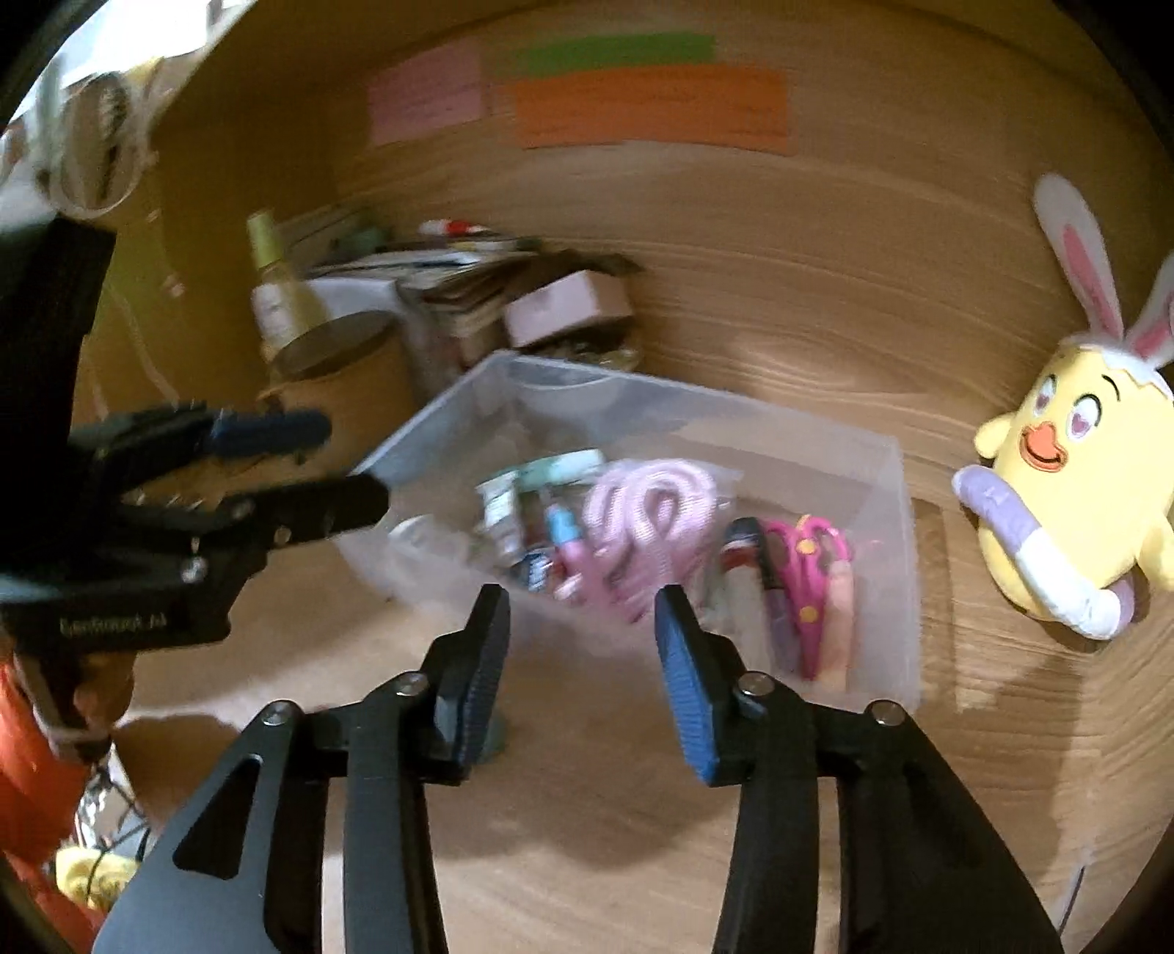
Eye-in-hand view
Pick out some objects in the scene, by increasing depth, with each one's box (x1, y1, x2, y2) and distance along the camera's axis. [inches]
1. small tube: [814, 560, 856, 693]; 7.1 in
2. small tube: [760, 533, 803, 675]; 7.2 in
3. small tube: [719, 520, 772, 672]; 8.0 in
4. small tube: [546, 500, 613, 608]; 8.1 in
5. pink rope: [583, 459, 718, 621]; 8.9 in
6. small tube: [477, 470, 525, 567]; 9.3 in
7. pink scissors: [762, 515, 850, 680]; 9.3 in
8. brown cylindrical container: [259, 331, 418, 478]; 10.3 in
9. yellow bottle: [247, 211, 332, 379]; 10.8 in
10. small pink box: [505, 271, 632, 347]; 11.3 in
11. small tube: [517, 449, 606, 503]; 11.4 in
12. clear plastic bin: [338, 352, 920, 710]; 12.7 in
13. small tube: [419, 219, 493, 238]; 13.8 in

